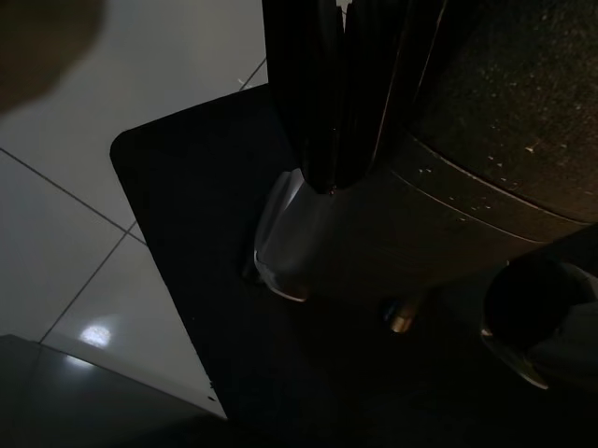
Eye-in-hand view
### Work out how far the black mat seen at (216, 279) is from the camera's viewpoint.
57.8 centimetres

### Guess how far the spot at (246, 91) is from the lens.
62.0 centimetres

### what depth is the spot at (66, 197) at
55.4 centimetres

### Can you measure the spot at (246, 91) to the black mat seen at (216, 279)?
31.4 centimetres

